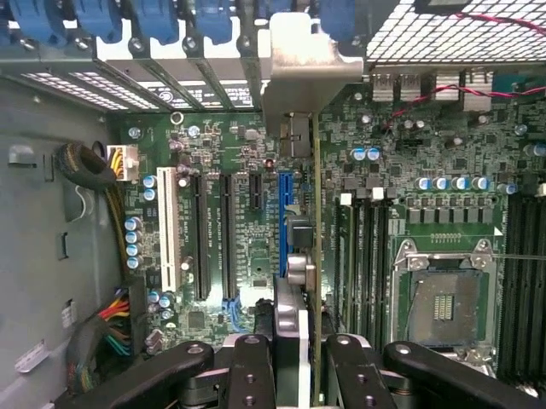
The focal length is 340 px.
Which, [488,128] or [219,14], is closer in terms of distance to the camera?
[219,14]

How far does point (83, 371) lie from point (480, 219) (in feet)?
0.88

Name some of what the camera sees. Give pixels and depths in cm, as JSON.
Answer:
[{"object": "motherboard", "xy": [230, 154], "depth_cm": 23.5}]

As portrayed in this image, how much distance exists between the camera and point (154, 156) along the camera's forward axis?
9.25 inches

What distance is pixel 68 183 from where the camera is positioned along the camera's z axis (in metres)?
0.19

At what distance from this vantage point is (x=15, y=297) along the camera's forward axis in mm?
149

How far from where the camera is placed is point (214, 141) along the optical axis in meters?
0.23

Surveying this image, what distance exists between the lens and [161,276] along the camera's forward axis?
0.785 feet

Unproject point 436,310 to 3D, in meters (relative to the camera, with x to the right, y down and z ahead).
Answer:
(0.121, 0.075, 0.245)

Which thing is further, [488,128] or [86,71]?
[488,128]

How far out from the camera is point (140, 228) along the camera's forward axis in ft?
0.78

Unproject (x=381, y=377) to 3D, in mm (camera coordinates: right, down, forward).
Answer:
(27, 42, 83)

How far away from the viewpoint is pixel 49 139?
0.562 feet

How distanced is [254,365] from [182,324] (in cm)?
17.5

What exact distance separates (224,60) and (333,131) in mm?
118

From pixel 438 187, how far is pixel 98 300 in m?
0.24

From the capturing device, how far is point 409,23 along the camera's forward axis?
0.467 ft
